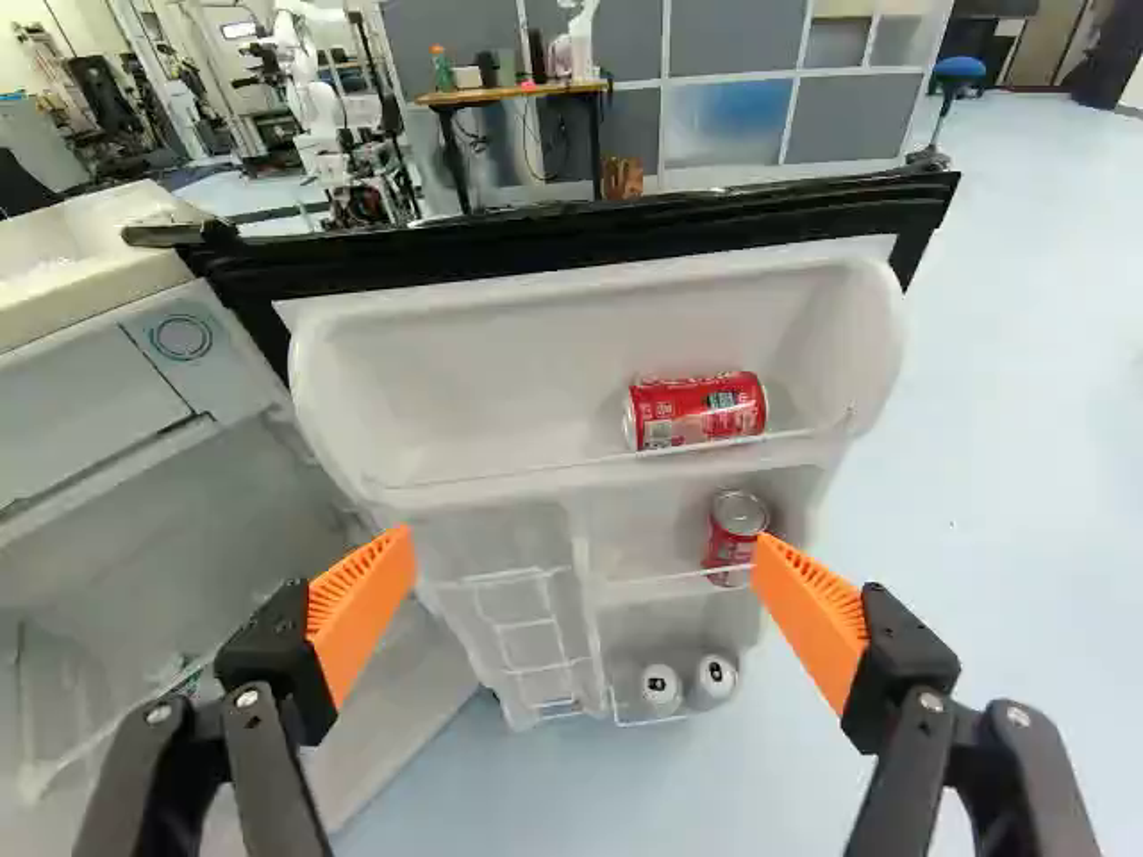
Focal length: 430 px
Width-wise, the red can at column 700, row 409 comes in at 4.8 centimeters.
Taking its longest dimension, the red can at column 700, row 409 measures about 9.8 centimeters.
